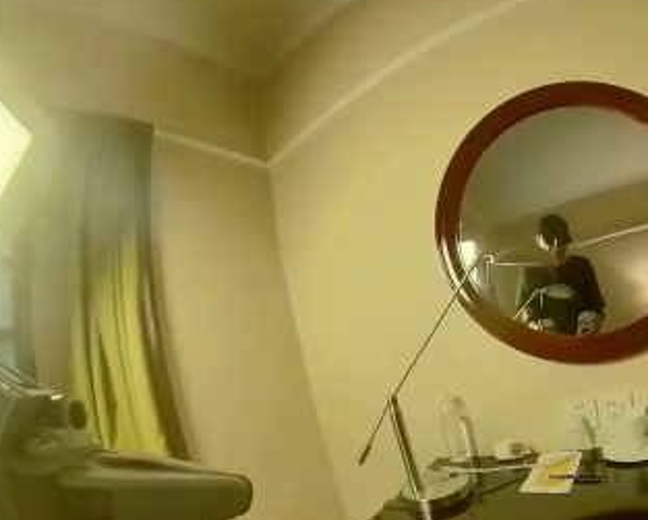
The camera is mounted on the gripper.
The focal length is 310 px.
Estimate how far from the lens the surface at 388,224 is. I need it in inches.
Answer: 44.9 in
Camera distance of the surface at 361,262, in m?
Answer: 1.207 m
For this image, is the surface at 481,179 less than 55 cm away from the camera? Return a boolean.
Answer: false
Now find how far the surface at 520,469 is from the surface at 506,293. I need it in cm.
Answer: 49.7 cm
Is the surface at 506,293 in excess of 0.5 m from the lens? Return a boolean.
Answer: true
